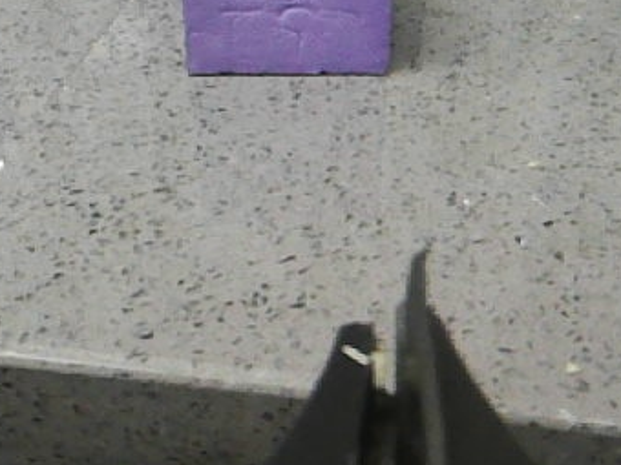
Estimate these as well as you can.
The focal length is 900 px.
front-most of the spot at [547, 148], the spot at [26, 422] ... the spot at [26, 422]
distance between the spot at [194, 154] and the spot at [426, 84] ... 0.072 m
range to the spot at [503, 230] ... 0.209 m
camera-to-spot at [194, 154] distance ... 0.233 m
